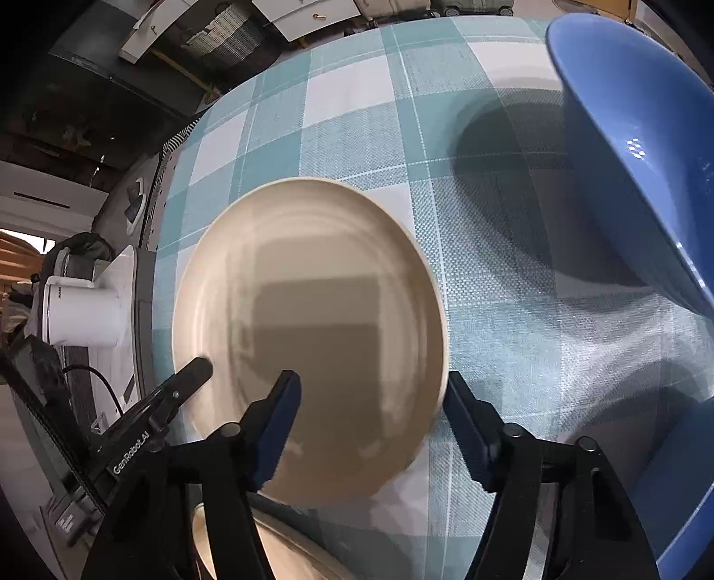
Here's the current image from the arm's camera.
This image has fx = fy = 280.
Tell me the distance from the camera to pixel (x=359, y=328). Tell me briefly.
The picture puts pixel (x=359, y=328) at a depth of 14.9cm.
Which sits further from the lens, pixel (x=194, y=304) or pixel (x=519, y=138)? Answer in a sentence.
Of pixel (x=519, y=138) and pixel (x=194, y=304), the more remote from the camera is pixel (x=194, y=304).
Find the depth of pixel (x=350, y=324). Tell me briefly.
Pixel (x=350, y=324) appears at a camera distance of 15.1cm.
